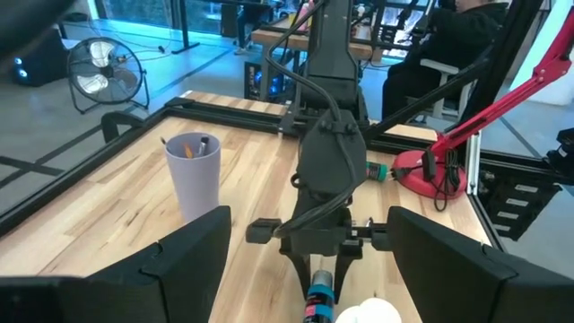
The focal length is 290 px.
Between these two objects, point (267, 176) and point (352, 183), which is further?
point (267, 176)

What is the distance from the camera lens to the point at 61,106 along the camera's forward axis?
2636mm

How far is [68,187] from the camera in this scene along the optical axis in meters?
0.500

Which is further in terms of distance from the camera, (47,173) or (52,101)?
(52,101)

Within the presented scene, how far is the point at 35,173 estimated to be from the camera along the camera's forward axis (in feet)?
5.924

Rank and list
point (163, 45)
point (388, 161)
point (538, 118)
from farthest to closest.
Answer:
point (163, 45)
point (538, 118)
point (388, 161)

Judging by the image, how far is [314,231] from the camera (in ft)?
0.975

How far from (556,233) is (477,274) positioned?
2432 mm

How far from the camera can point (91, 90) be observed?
2557mm

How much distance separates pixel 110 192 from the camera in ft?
1.647

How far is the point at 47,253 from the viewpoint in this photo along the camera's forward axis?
0.390 metres

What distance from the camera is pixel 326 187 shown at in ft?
0.870

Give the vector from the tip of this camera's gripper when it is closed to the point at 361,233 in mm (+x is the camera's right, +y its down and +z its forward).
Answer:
(78, 65, 240)

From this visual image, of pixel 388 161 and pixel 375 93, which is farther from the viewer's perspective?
pixel 375 93

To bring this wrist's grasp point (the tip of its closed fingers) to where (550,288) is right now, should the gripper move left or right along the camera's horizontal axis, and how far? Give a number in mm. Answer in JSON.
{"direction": "right", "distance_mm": 35}

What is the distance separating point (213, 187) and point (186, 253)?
1.245 ft

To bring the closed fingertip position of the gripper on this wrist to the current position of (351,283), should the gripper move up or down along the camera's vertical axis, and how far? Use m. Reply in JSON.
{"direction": "down", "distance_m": 0.142}

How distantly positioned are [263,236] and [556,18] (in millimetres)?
5020

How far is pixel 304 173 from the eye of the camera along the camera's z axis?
26.7 cm

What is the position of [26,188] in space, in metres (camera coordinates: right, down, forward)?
(-1.545, 0.145, 1.691)

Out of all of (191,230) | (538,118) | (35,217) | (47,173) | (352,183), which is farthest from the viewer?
(538,118)

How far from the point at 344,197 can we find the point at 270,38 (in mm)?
1866

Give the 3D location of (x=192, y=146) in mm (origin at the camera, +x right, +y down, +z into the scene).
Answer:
(-146, -27, 439)

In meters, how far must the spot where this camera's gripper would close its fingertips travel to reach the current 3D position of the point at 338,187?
0.159

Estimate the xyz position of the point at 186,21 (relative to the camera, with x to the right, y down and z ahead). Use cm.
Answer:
(-159.5, -222.7, 451.4)

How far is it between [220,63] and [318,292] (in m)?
4.086

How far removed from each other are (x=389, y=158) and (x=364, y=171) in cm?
44.8
